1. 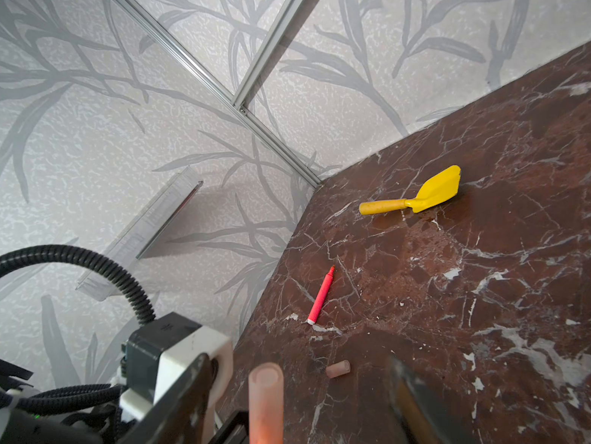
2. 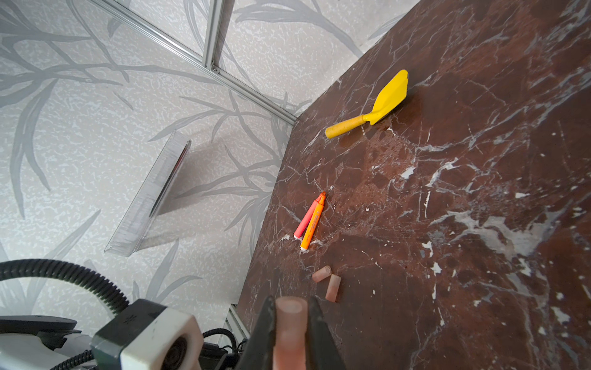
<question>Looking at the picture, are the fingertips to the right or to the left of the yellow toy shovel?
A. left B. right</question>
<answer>A. left</answer>
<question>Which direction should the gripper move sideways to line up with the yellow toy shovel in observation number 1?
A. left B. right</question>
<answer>B. right</answer>
